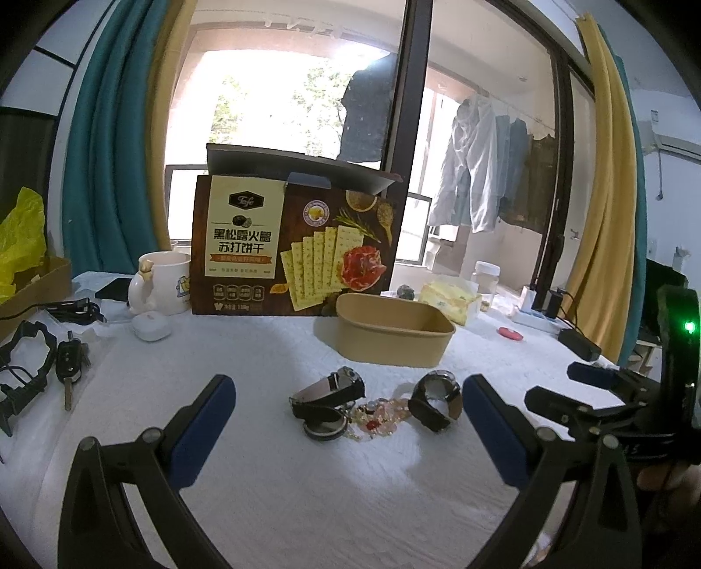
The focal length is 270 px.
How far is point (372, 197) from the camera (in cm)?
40.7
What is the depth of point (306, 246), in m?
0.399
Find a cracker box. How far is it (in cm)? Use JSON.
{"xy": [276, 247], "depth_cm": 38.2}
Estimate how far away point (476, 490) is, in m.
0.162
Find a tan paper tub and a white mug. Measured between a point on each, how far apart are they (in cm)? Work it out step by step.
Tan paper tub: at (385, 331), depth ≈ 31.8 cm
White mug: at (159, 287), depth ≈ 32.6 cm
Difference in the image plane ≈ 32.6 cm
Depth difference = 32.6 - 31.8 = 0.8 cm
Distance = √(difference in the image plane² + depth difference²) = √(32.6² + 0.8²) = 32.6 cm
